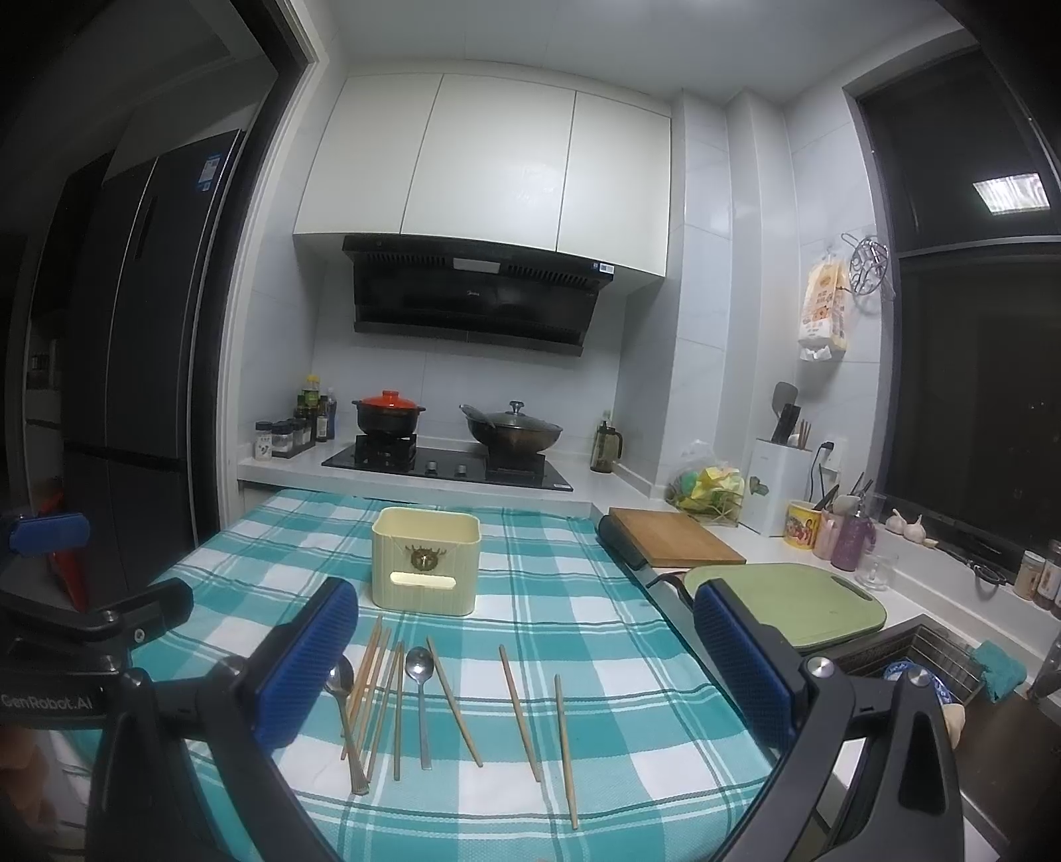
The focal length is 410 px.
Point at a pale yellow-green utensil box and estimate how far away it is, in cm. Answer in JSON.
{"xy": [425, 555], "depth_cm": 55.4}
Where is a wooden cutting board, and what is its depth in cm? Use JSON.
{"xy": [672, 540], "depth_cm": 80.0}
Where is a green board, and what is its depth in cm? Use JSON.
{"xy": [812, 606], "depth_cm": 52.8}
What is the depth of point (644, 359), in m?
1.372
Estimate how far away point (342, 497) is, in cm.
100.4
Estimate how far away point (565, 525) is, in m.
1.067
